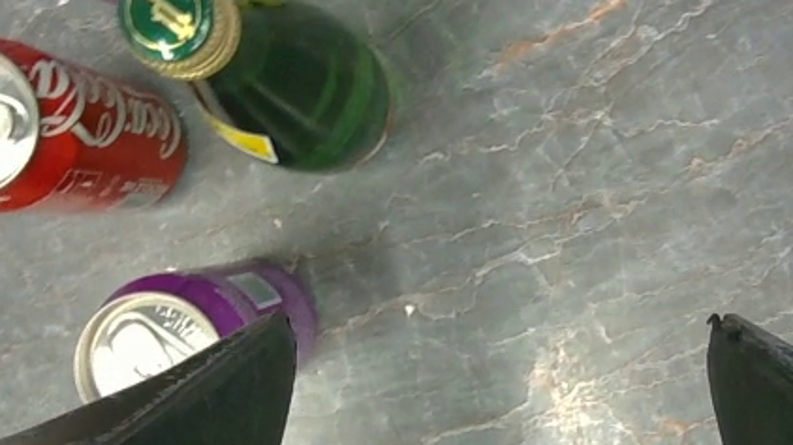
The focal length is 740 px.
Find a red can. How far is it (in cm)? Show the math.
Position in the image: (12, 126)
Edge pixels: (46, 53), (46, 207)
Size in pixels = 207 - 53 = 154 px
Real size ~ 5.7 cm
Depth = focal length * real size / size in pixels = 740 * 5.7 / 154 = 27.4 cm
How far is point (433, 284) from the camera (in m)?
0.37
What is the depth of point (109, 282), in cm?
37.3
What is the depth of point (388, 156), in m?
0.37
